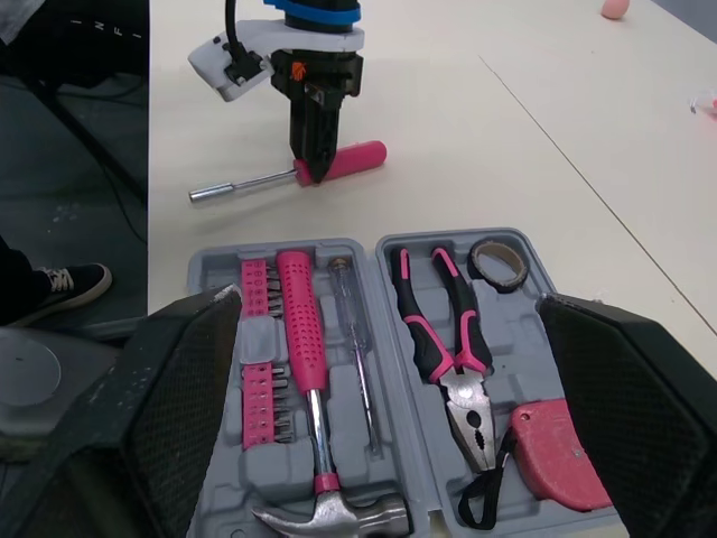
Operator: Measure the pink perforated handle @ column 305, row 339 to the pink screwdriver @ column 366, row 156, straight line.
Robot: 18.9cm
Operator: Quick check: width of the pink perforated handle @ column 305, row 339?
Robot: 2.1cm
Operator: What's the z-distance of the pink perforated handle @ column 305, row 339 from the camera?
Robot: 26.5cm
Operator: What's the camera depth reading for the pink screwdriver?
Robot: 38.4cm
